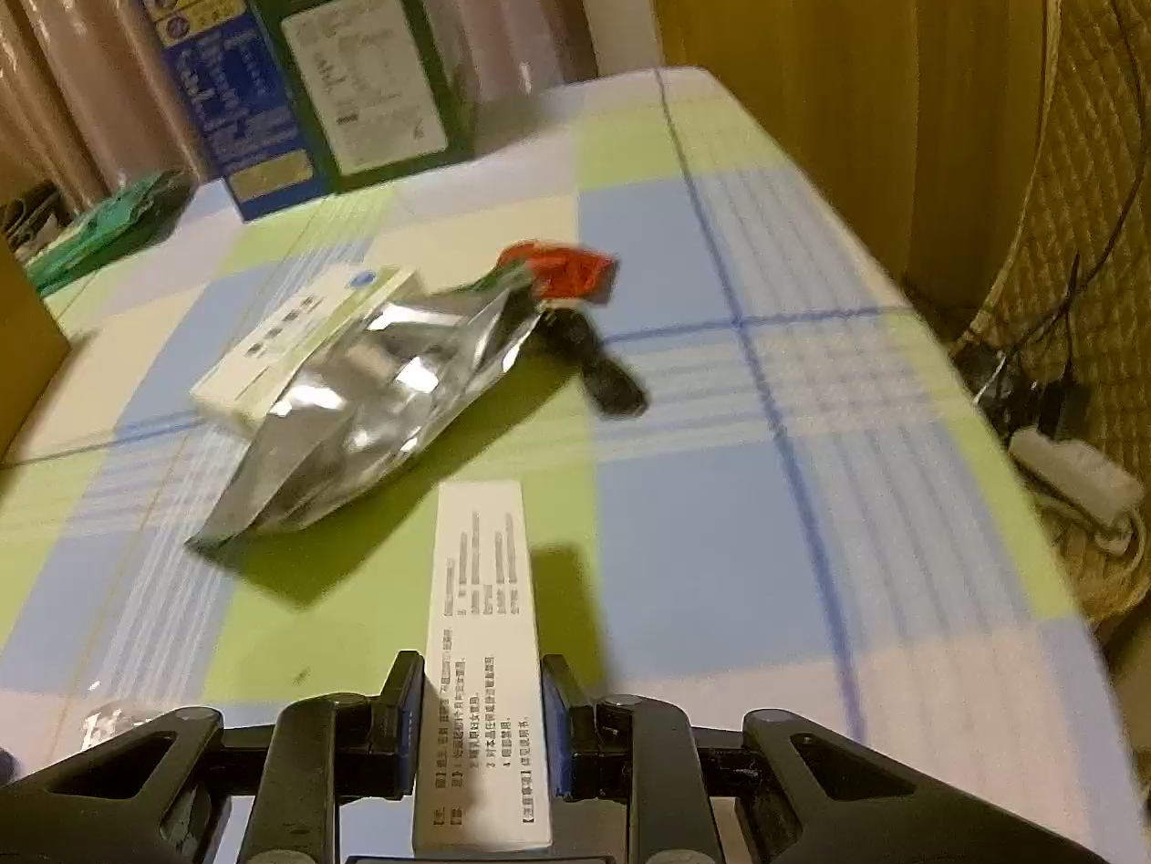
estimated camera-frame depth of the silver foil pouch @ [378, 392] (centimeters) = 27.2
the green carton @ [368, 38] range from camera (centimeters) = 42.0
